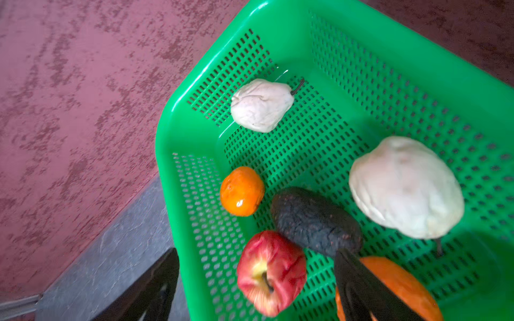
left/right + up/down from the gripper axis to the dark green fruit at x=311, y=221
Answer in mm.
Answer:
Right: 55 millimetres, down: 38 millimetres.
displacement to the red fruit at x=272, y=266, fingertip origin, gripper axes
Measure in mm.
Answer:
Right: 18 millimetres, down: 72 millimetres, forward: 43 millimetres.
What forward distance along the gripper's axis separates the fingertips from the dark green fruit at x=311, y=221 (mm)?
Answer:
62 millimetres.
